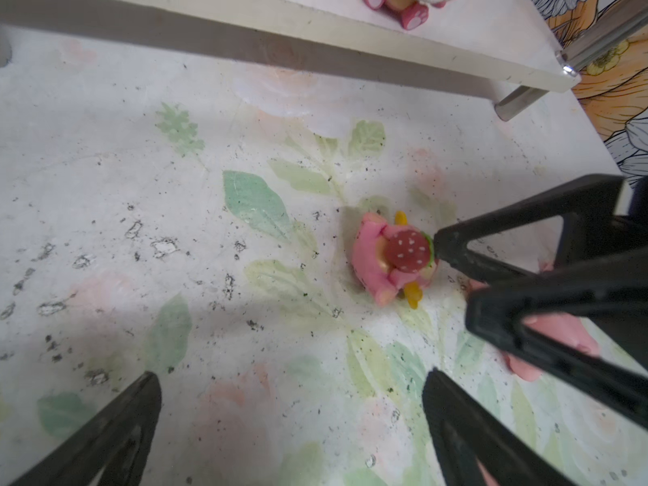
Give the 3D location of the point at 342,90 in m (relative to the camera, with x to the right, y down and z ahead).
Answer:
(0.014, -0.121, 0.231)

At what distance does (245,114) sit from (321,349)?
0.480 feet

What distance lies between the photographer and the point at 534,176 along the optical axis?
341 millimetres

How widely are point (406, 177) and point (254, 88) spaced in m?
0.14

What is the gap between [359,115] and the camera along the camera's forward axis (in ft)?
0.76

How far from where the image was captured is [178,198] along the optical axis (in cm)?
13.8

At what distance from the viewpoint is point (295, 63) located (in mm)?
214

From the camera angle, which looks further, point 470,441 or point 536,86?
point 536,86

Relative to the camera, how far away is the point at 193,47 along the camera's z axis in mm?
172

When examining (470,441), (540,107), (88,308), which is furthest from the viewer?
(540,107)

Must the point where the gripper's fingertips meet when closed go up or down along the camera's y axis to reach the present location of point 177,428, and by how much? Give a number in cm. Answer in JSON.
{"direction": "down", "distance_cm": 2.5}

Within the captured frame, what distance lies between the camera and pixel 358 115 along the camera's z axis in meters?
0.23

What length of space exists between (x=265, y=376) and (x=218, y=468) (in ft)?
0.12

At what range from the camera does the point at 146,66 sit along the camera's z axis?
0.499ft

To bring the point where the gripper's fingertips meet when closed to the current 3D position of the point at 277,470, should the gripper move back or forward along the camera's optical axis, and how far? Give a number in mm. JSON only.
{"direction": "forward", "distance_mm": 30}

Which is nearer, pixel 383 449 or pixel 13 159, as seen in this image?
pixel 13 159

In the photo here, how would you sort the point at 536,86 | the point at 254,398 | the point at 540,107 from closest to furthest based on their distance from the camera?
1. the point at 254,398
2. the point at 536,86
3. the point at 540,107

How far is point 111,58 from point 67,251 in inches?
4.34

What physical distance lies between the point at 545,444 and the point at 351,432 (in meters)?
0.16

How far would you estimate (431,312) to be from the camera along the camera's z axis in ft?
0.65

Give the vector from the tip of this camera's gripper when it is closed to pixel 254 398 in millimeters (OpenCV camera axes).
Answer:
(-22, 21, 33)

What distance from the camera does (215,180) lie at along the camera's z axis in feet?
0.50

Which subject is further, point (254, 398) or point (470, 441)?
point (254, 398)

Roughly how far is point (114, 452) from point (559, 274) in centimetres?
13.5

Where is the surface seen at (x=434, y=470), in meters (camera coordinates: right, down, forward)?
(0.060, 0.117, 0.163)

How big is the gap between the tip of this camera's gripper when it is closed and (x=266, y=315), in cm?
5.3

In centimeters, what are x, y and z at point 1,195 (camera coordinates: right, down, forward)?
(-13.9, -1.9, 10.2)
